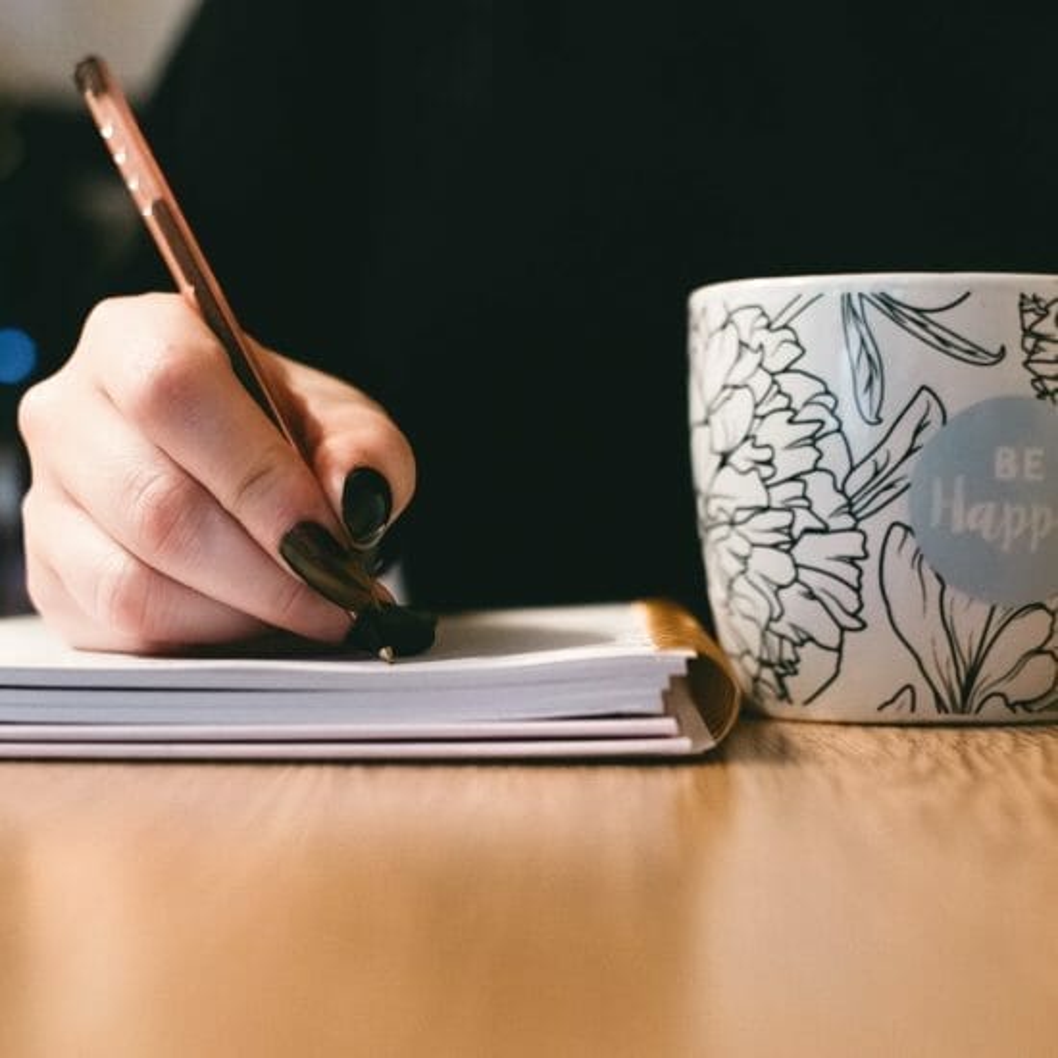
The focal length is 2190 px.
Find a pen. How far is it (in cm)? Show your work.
Location: (218, 316)
Edge pixels: (79, 62), (403, 651)
Apparent size = √((403 − 79)² + (651 − 62)²) = 672 px
Actual size ≈ 13.5 cm
Depth = focal length × actual size / apparent size = 2190 × 13.5 / 672 = 44.0 cm
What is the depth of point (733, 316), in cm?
43.5
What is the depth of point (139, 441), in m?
0.440
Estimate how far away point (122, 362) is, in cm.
43.4
